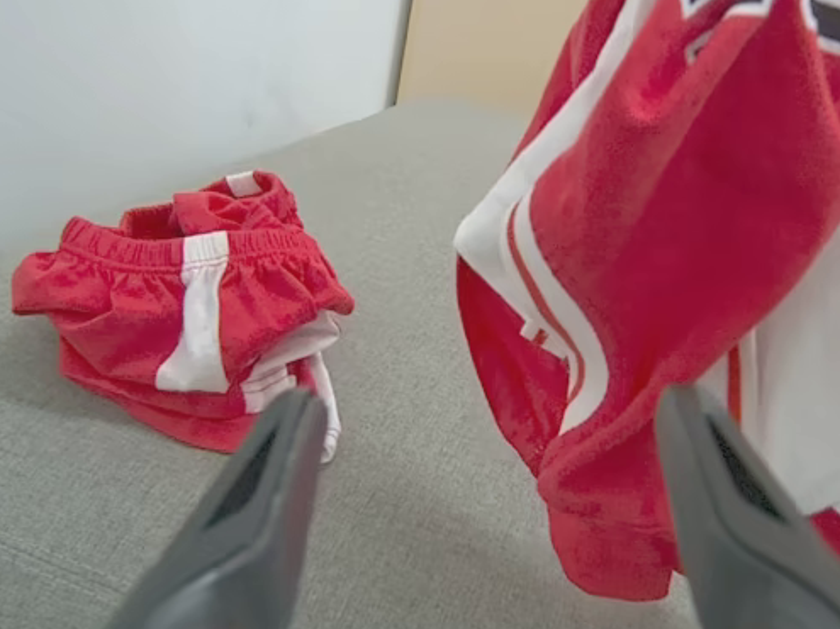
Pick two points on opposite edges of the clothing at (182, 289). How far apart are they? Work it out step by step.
Real span ≈ 12.4 cm
Endpoints: (173, 436), (189, 193)
Span in the image = √((189 − 173)² + (436 − 193)²) = 244 px
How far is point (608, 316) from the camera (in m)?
0.195
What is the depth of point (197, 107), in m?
1.028
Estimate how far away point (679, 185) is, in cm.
17.6
